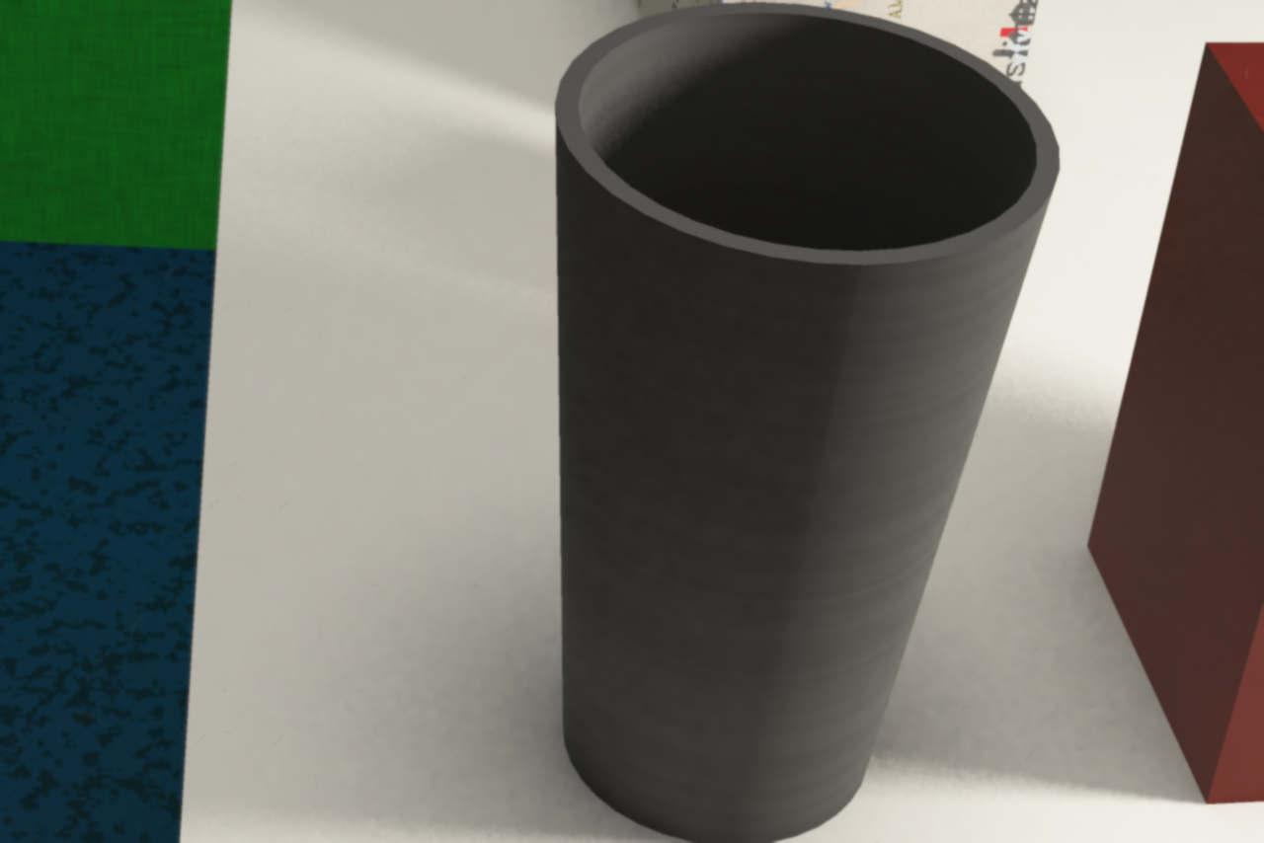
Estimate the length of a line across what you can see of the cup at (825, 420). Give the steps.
True size ≈ 5.6 cm
Opposite edges: (559, 424), (978, 419)
Apparent size = √((978 − 559)² + (424 − 419)²) = 419 px
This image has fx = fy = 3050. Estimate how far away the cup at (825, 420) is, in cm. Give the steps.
Distance from the camera = focal length × true size / apparent size = 3050 × 5.6 / 419 = 40.8 cm
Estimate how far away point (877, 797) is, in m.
0.446
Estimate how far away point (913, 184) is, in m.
0.421
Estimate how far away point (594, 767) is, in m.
0.437
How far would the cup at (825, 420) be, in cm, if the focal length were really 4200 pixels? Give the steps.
Distance from the camera = focal length × true size / apparent size = 4200 × 5.6 / 419 = 56.1 cm
